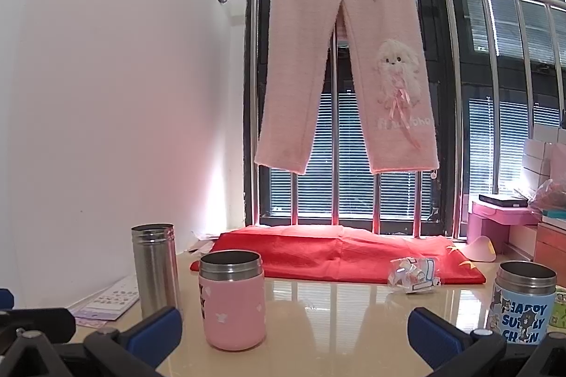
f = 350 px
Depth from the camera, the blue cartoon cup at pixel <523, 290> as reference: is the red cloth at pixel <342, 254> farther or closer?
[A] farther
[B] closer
[A]

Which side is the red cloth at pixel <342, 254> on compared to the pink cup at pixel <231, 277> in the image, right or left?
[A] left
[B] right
[B]

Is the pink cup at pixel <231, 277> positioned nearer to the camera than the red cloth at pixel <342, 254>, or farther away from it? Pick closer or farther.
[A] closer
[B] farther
[A]

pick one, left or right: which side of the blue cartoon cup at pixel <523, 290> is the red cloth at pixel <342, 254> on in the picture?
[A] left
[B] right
[A]

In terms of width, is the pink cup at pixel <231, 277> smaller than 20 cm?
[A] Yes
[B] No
[A]

